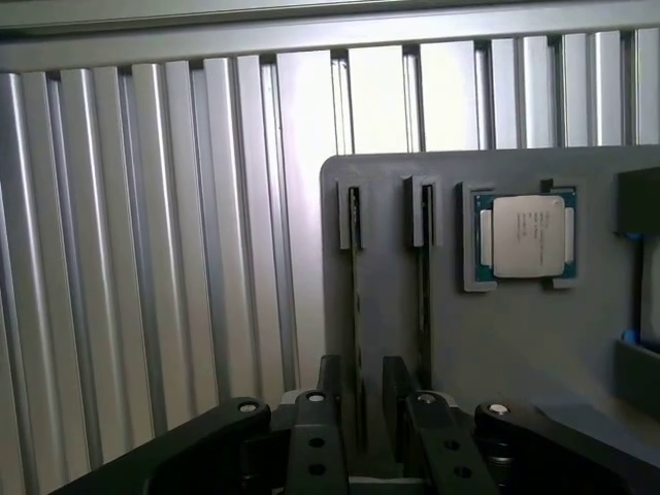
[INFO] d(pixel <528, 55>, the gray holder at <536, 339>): 16 centimetres.
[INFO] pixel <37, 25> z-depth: 22 centimetres.
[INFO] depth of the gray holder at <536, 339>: 23 centimetres.
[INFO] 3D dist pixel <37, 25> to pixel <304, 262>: 20 centimetres.
